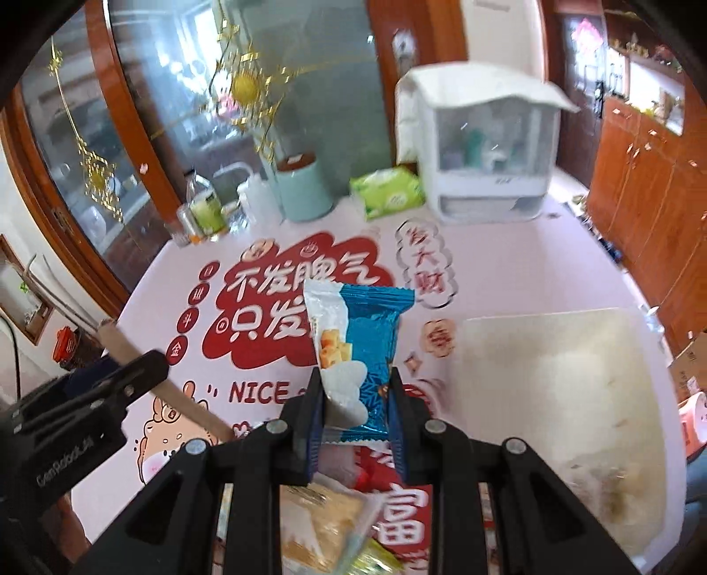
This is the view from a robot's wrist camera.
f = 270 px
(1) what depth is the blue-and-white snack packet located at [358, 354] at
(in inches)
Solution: 4.2
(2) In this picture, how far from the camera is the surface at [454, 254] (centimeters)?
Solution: 41.4
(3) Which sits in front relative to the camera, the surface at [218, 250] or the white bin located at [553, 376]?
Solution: white bin located at [553, 376]
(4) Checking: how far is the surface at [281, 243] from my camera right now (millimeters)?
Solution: 517
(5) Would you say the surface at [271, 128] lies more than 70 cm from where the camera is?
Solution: no
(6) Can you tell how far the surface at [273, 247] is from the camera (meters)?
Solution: 0.515
